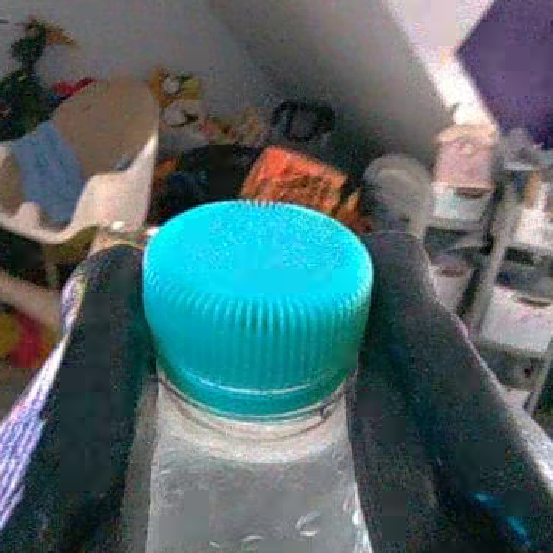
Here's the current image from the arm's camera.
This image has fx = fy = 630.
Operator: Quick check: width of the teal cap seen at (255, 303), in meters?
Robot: 0.028 meters.
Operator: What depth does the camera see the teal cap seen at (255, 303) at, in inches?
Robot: 2.8 inches.
